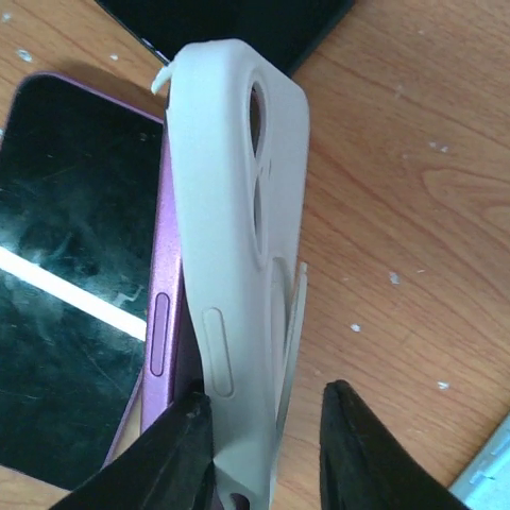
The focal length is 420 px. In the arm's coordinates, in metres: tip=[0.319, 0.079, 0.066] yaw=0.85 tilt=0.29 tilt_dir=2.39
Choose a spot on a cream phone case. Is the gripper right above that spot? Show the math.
Cream phone case: pixel (238, 128)
Spot straight below the gripper: (271, 394)
Error right in the image: about -0.004 m
Error up in the image: about 0.058 m
Image right, in the arm's axes = (cos(yaw), sin(yaw)) = (cos(0.85), sin(0.85)) = (0.660, 0.751)
Image up, in the arm's axes = (-sin(yaw), cos(yaw)) = (-0.751, 0.660)
Move = error right * image right + error up * image up = -0.004 * (0.660, 0.751) + 0.058 * (-0.751, 0.660) = (-0.046, 0.035) m
New position = tip + move = (0.319, 0.079) + (-0.046, 0.035) = (0.273, 0.114) m
Distance to move = sqrt((-0.046)^2 + 0.035^2) = 0.058 m
Lined up (within 0.02 m)? 0.058 >= 0.02, so no
